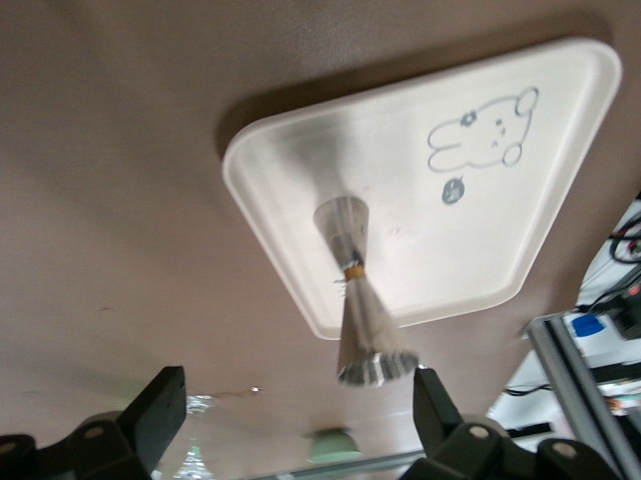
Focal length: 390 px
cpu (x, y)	No cpu visible
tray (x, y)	(290, 181)
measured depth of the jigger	219 mm
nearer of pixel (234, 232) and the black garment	Not found
